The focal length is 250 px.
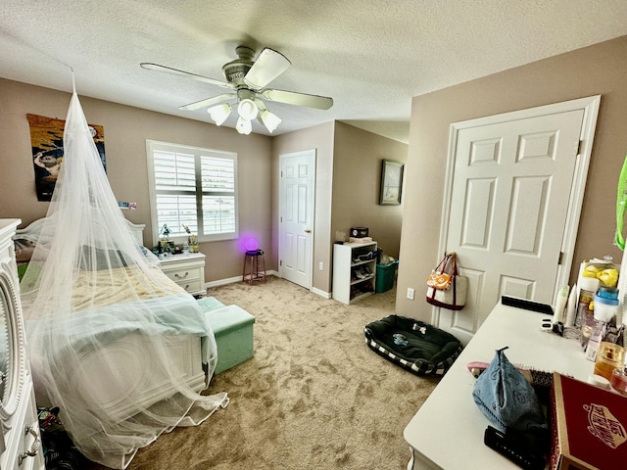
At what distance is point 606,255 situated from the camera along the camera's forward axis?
1.69 m

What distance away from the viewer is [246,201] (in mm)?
4219

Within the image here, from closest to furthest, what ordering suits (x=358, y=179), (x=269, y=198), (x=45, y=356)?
(x=45, y=356), (x=358, y=179), (x=269, y=198)

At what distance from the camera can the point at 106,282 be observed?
66.3 inches

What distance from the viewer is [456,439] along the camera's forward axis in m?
0.74

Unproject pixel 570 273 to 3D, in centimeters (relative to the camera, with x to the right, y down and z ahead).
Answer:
(188, 28, 182)

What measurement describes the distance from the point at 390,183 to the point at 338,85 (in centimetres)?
238

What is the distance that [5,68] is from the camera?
85.9 inches

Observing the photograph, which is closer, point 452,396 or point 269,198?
point 452,396

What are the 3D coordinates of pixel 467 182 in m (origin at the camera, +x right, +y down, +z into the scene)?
(1.40, -0.48, 2.27)

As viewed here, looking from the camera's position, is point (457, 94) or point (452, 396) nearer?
point (452, 396)

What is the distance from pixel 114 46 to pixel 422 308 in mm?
3504

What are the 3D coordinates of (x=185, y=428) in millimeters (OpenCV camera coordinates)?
(-807, 1222, 1575)

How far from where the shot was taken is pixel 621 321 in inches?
42.7

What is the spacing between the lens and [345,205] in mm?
3699

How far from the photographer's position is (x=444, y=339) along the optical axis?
238 centimetres

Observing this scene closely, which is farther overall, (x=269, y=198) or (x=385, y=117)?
(x=269, y=198)

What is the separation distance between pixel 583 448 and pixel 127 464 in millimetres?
1945

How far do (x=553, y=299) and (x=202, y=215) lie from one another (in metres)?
4.05

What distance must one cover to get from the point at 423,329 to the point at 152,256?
9.41ft

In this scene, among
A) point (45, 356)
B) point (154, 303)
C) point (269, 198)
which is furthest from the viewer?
point (269, 198)

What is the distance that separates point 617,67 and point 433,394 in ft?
7.71

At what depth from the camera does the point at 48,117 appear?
261 cm
